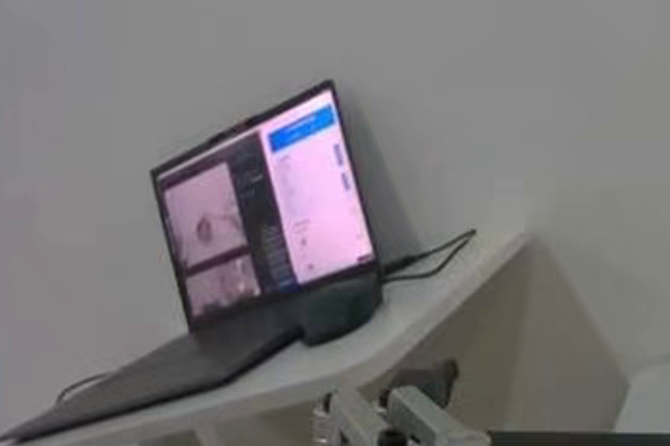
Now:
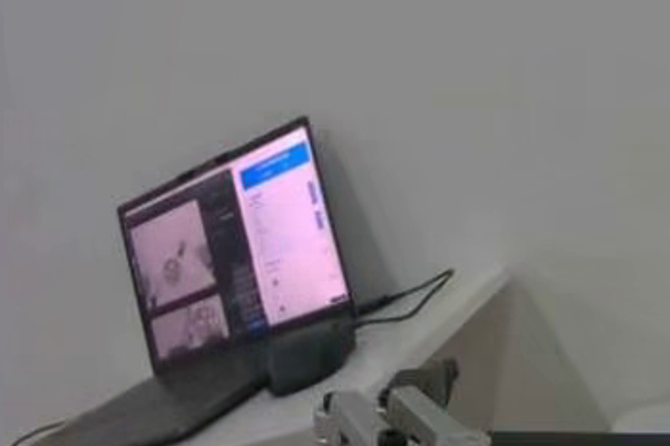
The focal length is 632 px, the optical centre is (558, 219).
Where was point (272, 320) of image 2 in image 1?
[301, 278]
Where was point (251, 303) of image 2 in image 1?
[281, 262]
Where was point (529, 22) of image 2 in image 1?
out of view
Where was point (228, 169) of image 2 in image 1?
[257, 132]
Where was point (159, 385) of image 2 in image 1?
[194, 340]
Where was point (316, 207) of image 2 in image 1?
[343, 169]
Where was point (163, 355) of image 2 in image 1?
[197, 311]
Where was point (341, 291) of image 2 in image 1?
[367, 251]
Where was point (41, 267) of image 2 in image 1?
[80, 228]
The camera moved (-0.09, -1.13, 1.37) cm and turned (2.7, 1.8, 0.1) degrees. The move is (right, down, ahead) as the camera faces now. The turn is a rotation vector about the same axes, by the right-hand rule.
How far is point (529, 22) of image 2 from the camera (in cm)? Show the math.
Same point in image 1: out of view, so can't triangulate
Estimated depth ≈ 66.9 cm
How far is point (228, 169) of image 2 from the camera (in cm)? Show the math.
Same point in image 1: (257, 132)
Lens distortion: small
Without the rotation = (257, 132) rotated by (-2.7, -1.8, -0.1) degrees = (234, 162)
Disparity in y = 162 − 169 = -7 px, too small to triangulate
Estimated depth ≈ 80.1 cm
